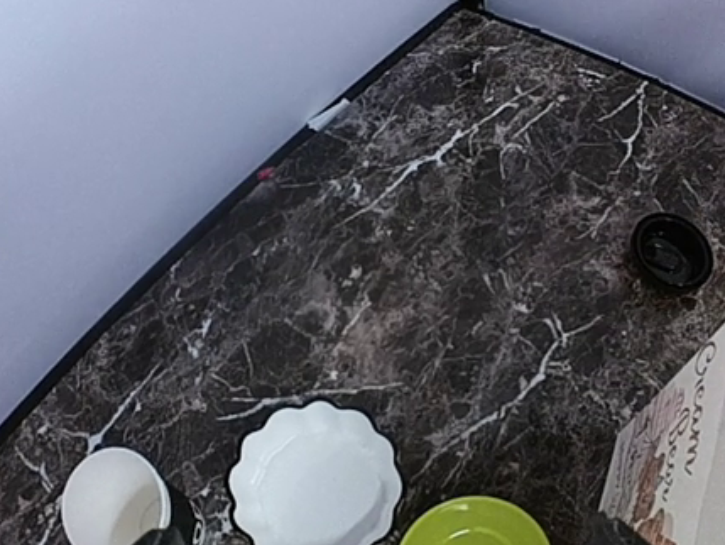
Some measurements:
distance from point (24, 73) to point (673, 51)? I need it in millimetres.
Roughly 776 millimetres
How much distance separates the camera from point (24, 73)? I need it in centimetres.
Roughly 39.8 centimetres
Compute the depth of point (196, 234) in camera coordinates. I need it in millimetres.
Roughly 628 millimetres
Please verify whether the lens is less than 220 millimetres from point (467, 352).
No
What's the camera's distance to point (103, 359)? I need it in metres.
Roughly 0.555 metres
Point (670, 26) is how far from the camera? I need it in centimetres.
Roughly 66.1 centimetres
